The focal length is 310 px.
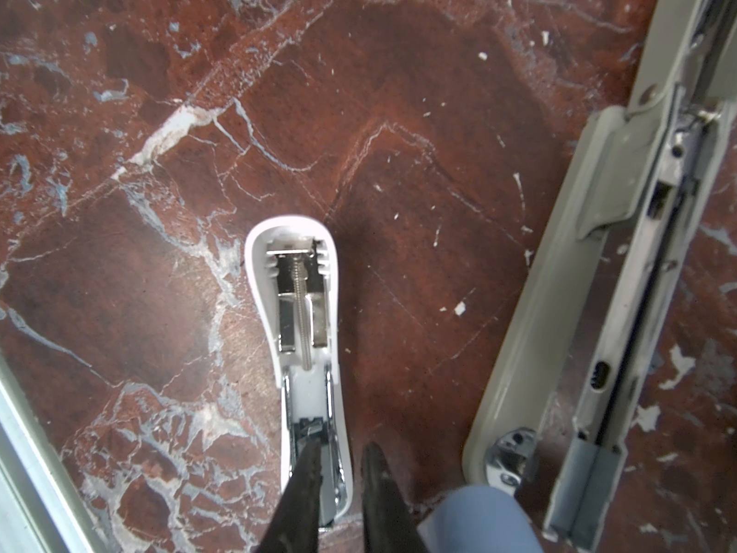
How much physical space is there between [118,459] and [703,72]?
0.829 feet

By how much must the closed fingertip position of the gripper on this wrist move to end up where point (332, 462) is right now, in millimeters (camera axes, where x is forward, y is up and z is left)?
(24, -15, 3)

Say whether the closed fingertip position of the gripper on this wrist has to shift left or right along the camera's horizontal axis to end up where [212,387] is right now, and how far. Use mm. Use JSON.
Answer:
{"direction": "left", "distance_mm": 56}

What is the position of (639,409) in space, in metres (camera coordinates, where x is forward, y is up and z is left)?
(0.136, -0.050, -0.107)

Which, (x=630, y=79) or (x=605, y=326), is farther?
(x=630, y=79)

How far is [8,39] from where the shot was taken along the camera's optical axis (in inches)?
4.88

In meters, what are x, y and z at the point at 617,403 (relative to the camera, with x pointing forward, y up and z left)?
(0.106, -0.037, -0.077)

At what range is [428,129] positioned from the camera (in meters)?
0.13

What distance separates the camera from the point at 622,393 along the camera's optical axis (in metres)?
0.11

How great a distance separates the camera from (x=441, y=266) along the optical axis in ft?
0.43

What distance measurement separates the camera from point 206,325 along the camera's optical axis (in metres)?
0.13

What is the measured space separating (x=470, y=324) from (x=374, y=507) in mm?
81

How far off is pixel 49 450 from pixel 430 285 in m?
0.18

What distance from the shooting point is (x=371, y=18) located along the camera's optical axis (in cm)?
13.3

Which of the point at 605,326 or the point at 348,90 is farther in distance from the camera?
the point at 348,90

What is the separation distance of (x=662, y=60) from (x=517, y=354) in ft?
0.34

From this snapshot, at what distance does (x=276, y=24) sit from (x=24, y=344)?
0.17 metres

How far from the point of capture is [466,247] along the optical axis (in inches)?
5.24

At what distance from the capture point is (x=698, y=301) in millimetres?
138

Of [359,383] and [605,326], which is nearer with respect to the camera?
[605,326]

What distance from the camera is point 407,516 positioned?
0.218 feet

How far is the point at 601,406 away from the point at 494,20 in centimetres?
14.2

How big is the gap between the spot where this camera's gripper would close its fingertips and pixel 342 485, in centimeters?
3.6

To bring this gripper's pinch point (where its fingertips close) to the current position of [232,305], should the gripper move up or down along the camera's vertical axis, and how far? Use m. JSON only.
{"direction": "up", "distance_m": 0.039}

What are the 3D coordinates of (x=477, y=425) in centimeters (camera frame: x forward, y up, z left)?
(12.9, -5.6, -4.3)
